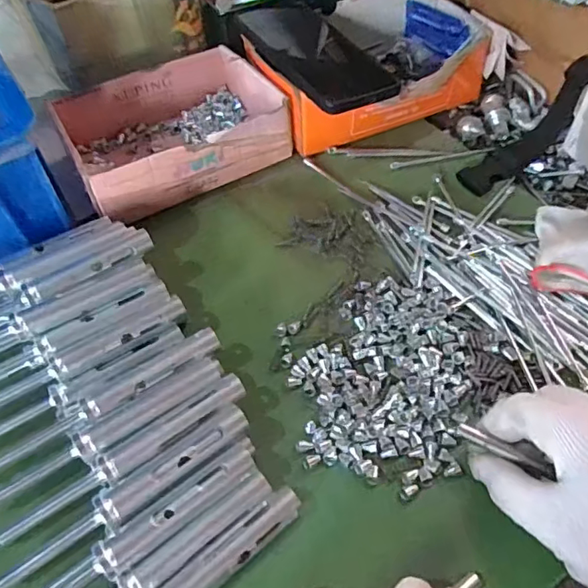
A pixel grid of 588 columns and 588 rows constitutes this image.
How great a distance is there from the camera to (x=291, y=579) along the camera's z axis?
27.0 centimetres

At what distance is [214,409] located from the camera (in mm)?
302

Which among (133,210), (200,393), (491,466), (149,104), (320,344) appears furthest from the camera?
(149,104)

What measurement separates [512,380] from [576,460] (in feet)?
0.29

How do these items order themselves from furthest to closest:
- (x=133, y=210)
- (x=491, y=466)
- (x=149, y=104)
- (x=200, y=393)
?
(x=149, y=104) > (x=133, y=210) > (x=200, y=393) > (x=491, y=466)

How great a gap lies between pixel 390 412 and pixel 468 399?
0.160 ft

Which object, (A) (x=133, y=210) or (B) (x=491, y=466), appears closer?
(B) (x=491, y=466)

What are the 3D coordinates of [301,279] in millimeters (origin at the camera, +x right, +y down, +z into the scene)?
(6, -10, 389)

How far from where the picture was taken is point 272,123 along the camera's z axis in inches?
17.39

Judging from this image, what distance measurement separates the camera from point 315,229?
16.27 inches

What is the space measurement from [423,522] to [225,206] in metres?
0.28

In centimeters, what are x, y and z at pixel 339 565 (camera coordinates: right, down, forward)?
(2.3, 14.0, 27.2)

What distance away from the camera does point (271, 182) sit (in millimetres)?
454

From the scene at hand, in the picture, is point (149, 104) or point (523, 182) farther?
point (149, 104)

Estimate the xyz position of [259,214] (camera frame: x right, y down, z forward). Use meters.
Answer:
(-0.028, -0.064, 0.429)

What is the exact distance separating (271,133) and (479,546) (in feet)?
1.10

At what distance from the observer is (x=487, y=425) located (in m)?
0.28

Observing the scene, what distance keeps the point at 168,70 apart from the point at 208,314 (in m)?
0.26

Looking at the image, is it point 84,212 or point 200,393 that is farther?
point 84,212

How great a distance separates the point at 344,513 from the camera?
0.948ft

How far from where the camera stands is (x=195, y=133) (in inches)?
19.66

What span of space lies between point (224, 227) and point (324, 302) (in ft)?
0.36

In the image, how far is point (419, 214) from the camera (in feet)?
1.37
